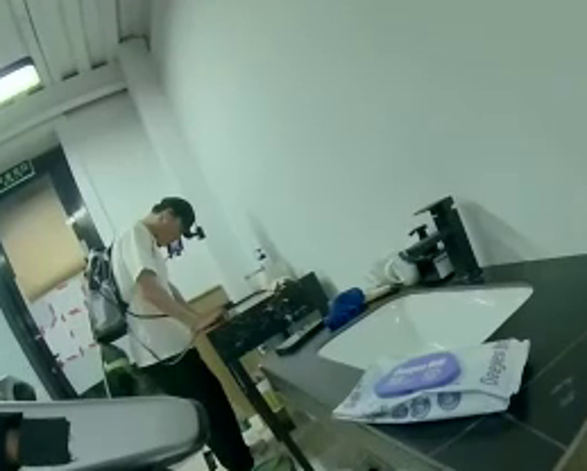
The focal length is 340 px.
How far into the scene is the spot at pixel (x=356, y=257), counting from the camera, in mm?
1112 mm
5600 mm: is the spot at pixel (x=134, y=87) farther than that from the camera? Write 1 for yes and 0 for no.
0
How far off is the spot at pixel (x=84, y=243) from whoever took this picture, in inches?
101.6 in
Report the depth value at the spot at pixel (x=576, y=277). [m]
0.393 m
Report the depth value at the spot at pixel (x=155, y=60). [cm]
246.1 cm
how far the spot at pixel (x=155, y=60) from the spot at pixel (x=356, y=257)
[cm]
226.8 cm
